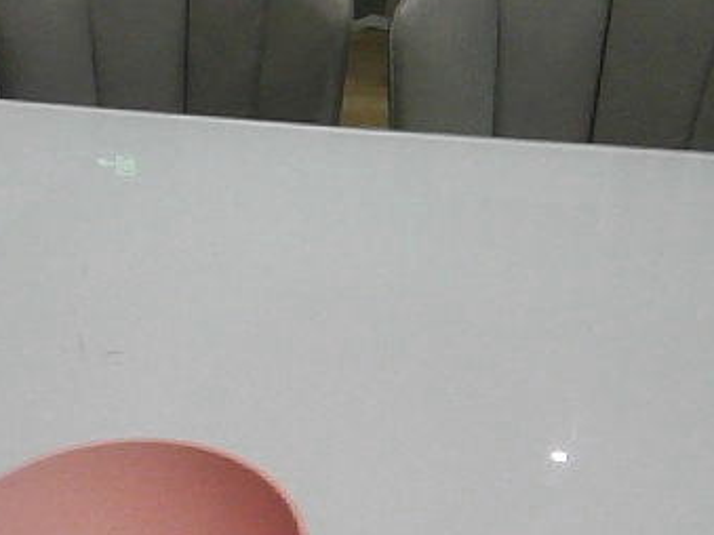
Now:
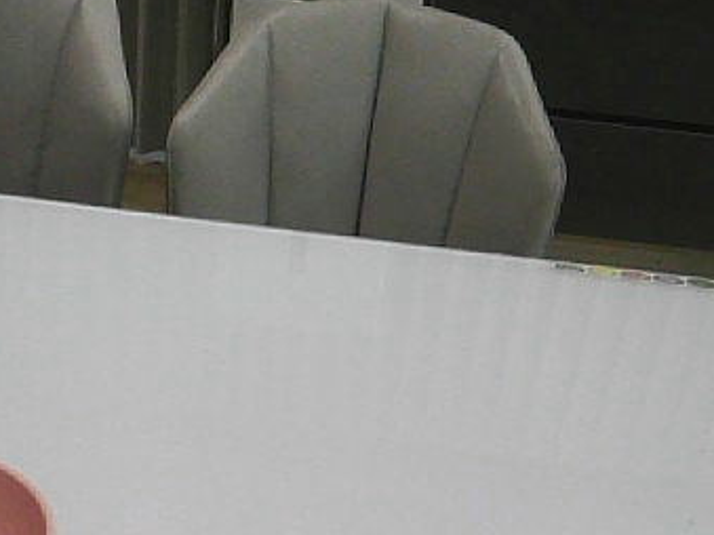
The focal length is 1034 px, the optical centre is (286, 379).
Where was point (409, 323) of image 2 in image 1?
[659, 250]
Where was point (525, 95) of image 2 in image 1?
out of view
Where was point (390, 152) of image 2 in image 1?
[634, 26]
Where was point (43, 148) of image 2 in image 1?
[262, 48]
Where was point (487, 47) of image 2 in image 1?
out of view
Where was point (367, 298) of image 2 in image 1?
[610, 220]
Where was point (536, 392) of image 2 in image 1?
out of view
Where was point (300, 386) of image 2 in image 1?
[539, 335]
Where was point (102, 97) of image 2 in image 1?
out of view
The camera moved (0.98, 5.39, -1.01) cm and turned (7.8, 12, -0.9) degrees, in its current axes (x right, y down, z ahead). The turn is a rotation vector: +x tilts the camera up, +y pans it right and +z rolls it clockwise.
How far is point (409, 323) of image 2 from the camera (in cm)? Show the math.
In image 1: (659, 250)
Lens distortion: small
Without the rotation = (659, 250) rotated by (-7.8, -12, 0.9) degrees = (427, 399)
Disparity in y = 399 − 323 = 76 px
Pixels from centre = 399 − 379 = 20 px
Depth = (focal length × move down − pixels from centre × move ahead) ÷ disparity = (1034 × 5.39 − 20 × (-1.01)) ÷ 76 = (5573.26 − (-20.2)) ÷ 76 = 5593.46 ÷ 76 = 73.6 cm
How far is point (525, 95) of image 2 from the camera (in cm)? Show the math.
In image 1: out of view, so can't triangulate
Estimated depth ≈ 116.6 cm
